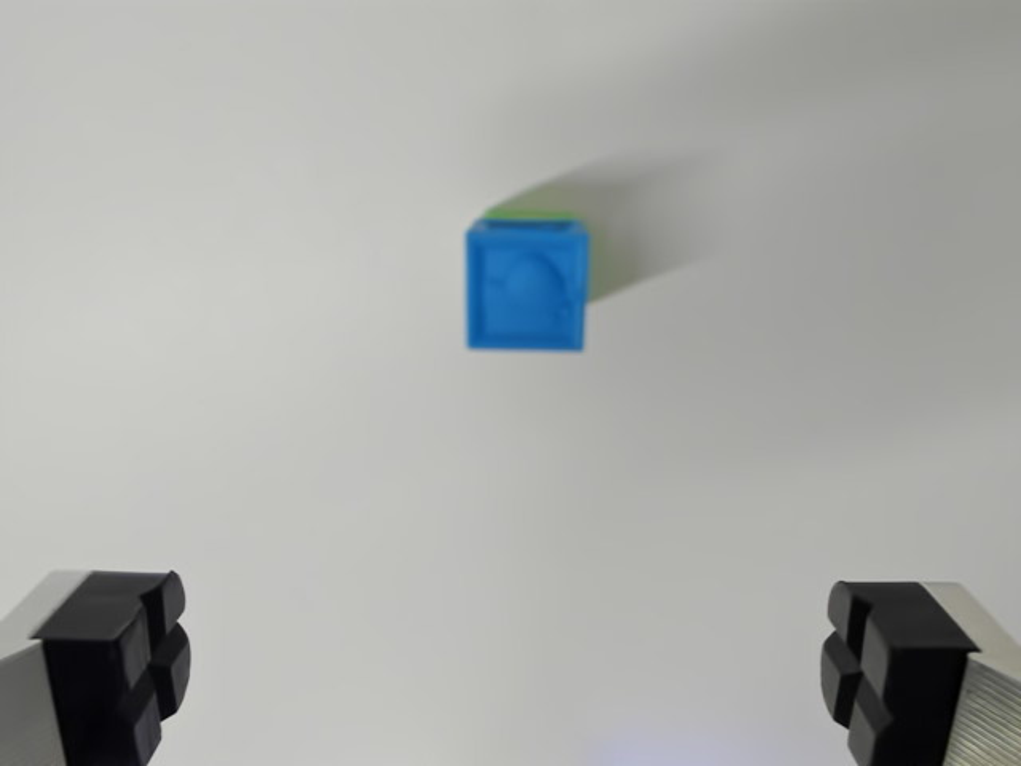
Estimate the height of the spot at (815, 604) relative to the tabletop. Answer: It's 0 mm up.
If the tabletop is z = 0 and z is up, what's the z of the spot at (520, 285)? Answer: It's 99 mm up.
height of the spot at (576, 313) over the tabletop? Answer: It's 100 mm up.
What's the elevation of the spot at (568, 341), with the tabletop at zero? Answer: Its height is 101 mm.
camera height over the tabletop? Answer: It's 454 mm up.
